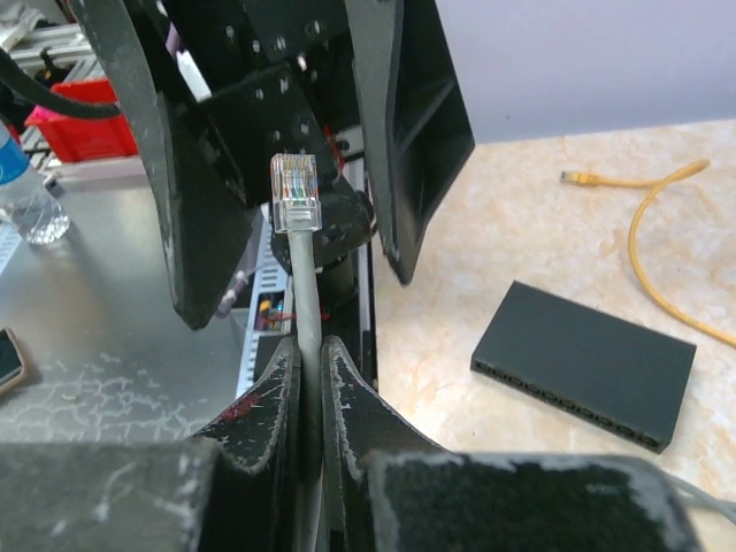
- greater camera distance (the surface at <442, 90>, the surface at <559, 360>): the surface at <559, 360>
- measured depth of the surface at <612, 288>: 0.516 m
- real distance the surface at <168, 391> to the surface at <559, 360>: 0.360 m
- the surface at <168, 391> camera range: 0.467 m
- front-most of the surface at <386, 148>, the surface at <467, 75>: the surface at <386, 148>
